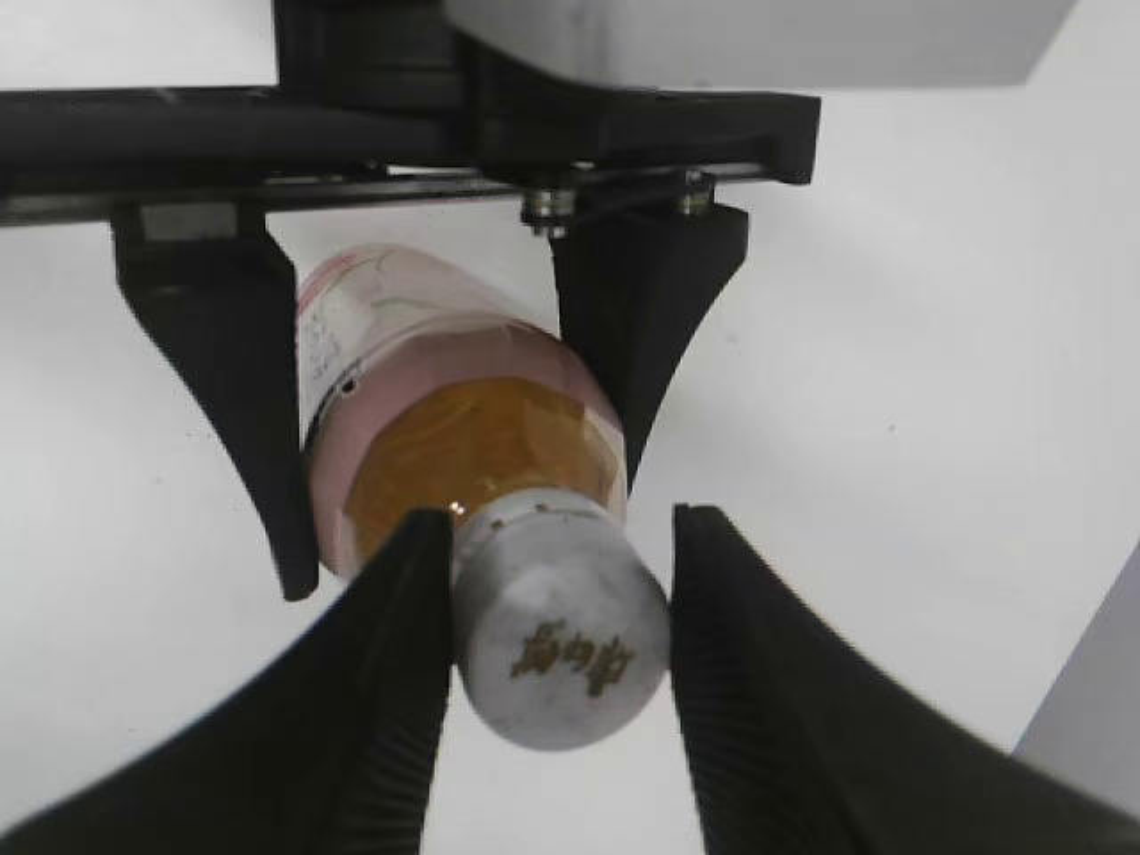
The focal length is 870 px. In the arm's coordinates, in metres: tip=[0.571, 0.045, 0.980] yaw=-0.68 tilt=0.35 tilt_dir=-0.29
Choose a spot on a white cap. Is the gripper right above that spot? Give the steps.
White cap: pixel (561, 649)
Where the gripper would land: (565, 577)
Gap right in the image ≈ -0.004 m
Gap up in the image ≈ -0.005 m
Image right, in the arm's axes = (cos(yaw), sin(yaw)) = (cos(-0.68), sin(-0.68)) = (0.778, -0.629)
Image up, in the arm's axes = (-sin(yaw), cos(yaw)) = (0.629, 0.778)
Move = gap right * image right + gap up * image up = -0.004 * (0.778, -0.629) + (-0.005) * (0.629, 0.778) = (-0.006, -0.001) m
Target = tip + move = (0.571, 0.045) + (-0.006, -0.001) = (0.565, 0.044) m
Distance to move = sqrt((-0.006)^2 + (-0.001)^2) = 0.006 m
Lined up (within 0.02 m)? 0.006 < 0.02, so yes
